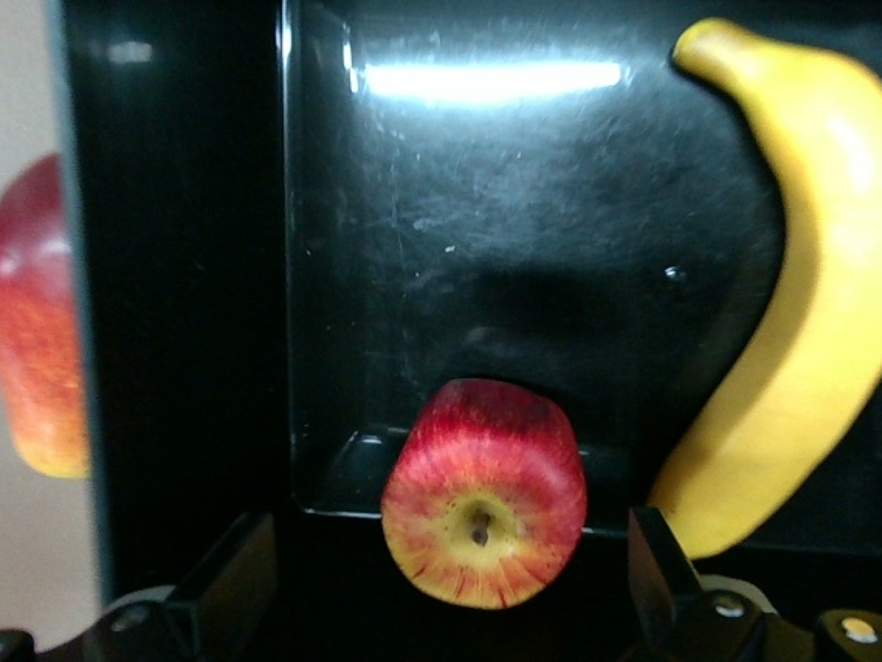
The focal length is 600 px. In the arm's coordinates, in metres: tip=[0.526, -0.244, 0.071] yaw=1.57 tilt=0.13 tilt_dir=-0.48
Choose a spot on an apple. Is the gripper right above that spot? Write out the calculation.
Apple: at (482, 493)
Spot straight below the gripper: (463, 488)
Offset right in the picture ~ 0.006 m
Offset up in the picture ~ -0.002 m
Picture right, in the arm's axes = (cos(yaw), sin(yaw)) = (cos(1.57), sin(1.57)) = (0.001, 1.000)
Picture up, in the arm's axes = (-sin(yaw), cos(yaw)) = (-1.000, 0.001)
Move = offset right * picture right + offset up * picture up = 0.006 * (0.001, 1.000) + (-0.002) * (-1.000, 0.001) = (0.002, 0.006) m
Goal = tip + move = (0.526, -0.244) + (0.002, 0.006) = (0.528, -0.238) m
Distance to move = sqrt(0.002**2 + 0.006**2) = 0.006 m
Lined up (within 0.02 m)? 0.006 < 0.02, so yes
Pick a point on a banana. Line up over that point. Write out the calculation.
Banana: at (830, 275)
Spot straight below the gripper: (463, 488)
Offset right in the picture ~ 0.117 m
Offset up in the picture ~ 0.060 m
Picture right, in the arm's axes = (cos(yaw), sin(yaw)) = (cos(1.57), sin(1.57)) = (0.001, 1.000)
Picture up, in the arm's axes = (-sin(yaw), cos(yaw)) = (-1.000, 0.001)
Move = offset right * picture right + offset up * picture up = 0.117 * (0.001, 1.000) + 0.060 * (-1.000, 0.001) = (-0.060, 0.117) m
Goal = tip + move = (0.526, -0.244) + (-0.060, 0.117) = (0.466, -0.127) m
Distance to move = sqrt((-0.060)**2 + 0.117**2) = 0.131 m
Lined up to begin with (within 0.02 m)? 0.131 >= 0.02, so no
